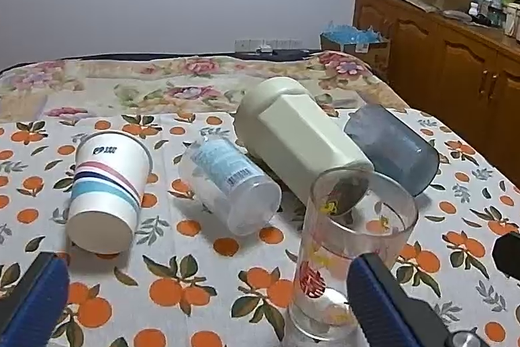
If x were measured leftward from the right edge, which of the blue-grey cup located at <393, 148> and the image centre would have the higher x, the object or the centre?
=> the centre
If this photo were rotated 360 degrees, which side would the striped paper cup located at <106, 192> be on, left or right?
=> left
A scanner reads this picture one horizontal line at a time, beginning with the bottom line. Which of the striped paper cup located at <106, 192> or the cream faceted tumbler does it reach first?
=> the striped paper cup
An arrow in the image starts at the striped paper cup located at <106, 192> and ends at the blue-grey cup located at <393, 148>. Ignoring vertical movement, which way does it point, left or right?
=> right
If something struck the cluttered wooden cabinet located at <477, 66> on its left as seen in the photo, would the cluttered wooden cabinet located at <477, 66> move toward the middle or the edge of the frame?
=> the edge
